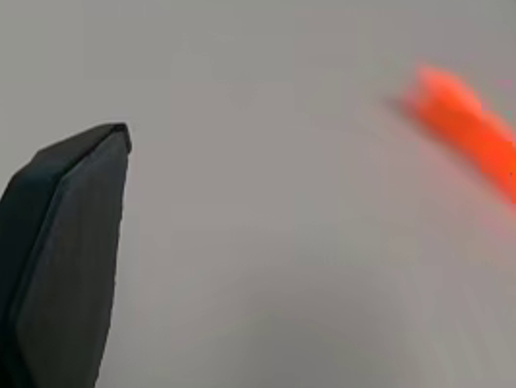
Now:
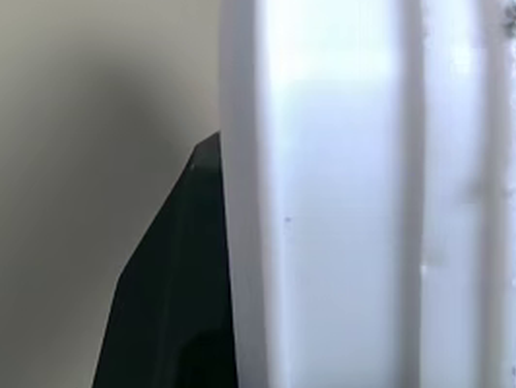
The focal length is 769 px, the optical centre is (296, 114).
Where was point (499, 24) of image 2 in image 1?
moved
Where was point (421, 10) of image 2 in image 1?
moved
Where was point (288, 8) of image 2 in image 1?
moved
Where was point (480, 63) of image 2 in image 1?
moved
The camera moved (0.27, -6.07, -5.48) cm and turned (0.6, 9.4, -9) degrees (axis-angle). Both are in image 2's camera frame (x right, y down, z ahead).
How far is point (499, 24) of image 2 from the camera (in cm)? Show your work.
Same point in image 1: it moved, so can't triangulate
Depth ≈ 7.0 cm
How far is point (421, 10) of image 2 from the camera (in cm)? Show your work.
Same point in image 1: it moved, so can't triangulate
Depth ≈ 7.1 cm
